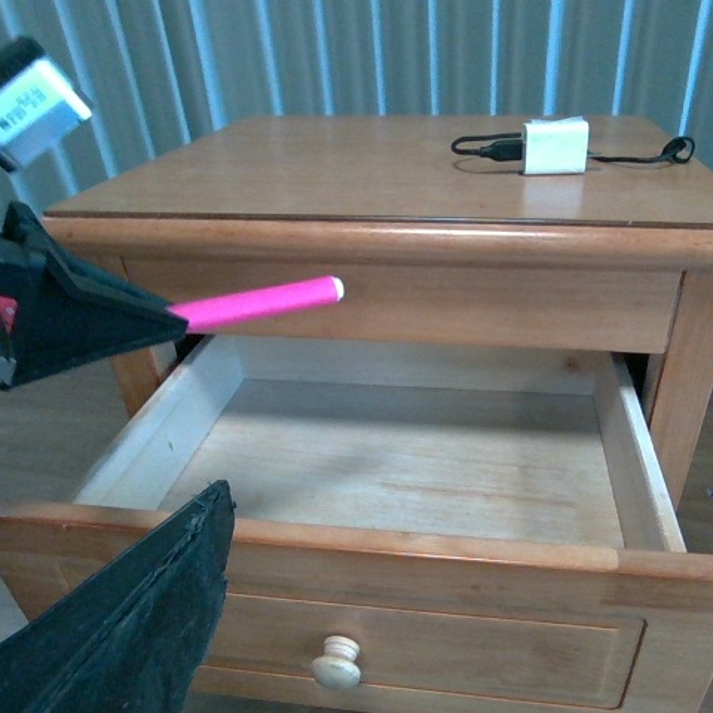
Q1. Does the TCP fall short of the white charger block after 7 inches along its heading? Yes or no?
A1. yes

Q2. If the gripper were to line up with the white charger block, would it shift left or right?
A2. right

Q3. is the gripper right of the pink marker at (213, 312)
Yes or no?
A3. yes

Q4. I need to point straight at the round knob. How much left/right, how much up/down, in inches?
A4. 1.9 inches left, 8.2 inches down

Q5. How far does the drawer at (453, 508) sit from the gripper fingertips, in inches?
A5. 13.5 inches

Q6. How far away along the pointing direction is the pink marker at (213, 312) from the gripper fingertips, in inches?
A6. 7.0 inches

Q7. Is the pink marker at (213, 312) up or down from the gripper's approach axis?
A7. down

